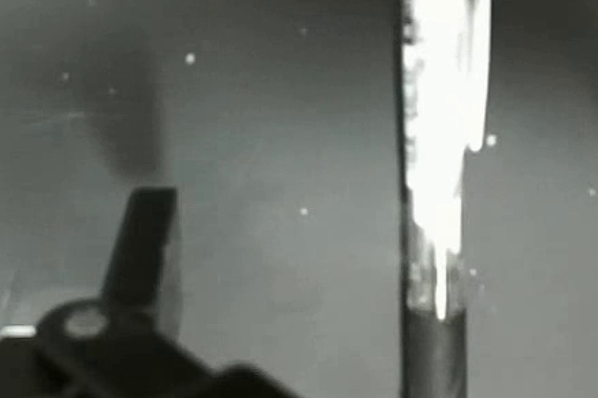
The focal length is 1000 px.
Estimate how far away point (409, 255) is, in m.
0.19
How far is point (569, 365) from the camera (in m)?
0.20
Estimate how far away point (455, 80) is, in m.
0.18
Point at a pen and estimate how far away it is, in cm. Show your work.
Pixel: (438, 93)
Edge pixels: (398, 135), (483, 135)
Size in the image = 483 − 398 = 85 px
Physical size ≈ 1.6 cm
Depth = focal length × physical size / size in the image = 1000 × 1.6 / 85 = 18.8 cm
